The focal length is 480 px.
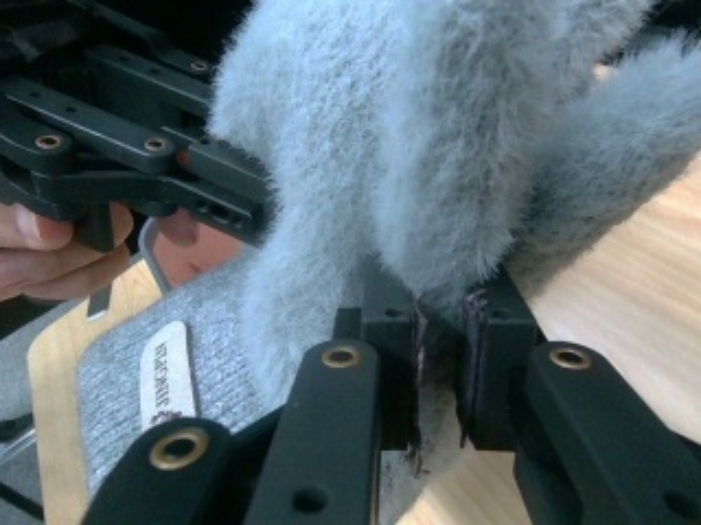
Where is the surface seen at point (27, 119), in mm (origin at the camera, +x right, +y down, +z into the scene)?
(-78, -35, 119)

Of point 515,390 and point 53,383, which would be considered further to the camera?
point 53,383

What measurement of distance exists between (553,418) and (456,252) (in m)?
0.033

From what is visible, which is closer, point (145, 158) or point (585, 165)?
point (585, 165)

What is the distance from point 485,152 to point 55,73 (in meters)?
0.133

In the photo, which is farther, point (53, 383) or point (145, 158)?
point (53, 383)

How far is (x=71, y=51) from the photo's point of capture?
0.149 metres

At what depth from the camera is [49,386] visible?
42.2 cm

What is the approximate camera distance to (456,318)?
87 millimetres

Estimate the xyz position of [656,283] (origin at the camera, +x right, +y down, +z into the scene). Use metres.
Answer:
(0.196, 0.013, 0.291)

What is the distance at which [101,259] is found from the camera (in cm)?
19.7

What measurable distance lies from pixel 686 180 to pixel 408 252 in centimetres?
34.7

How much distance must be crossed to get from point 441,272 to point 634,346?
246mm

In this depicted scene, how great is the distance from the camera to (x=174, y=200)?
0.418ft

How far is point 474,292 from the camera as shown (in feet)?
0.269

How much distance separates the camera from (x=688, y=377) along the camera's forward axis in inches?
9.87

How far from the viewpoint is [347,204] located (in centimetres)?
10.7

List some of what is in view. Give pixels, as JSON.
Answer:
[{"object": "small white label", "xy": [165, 379]}]
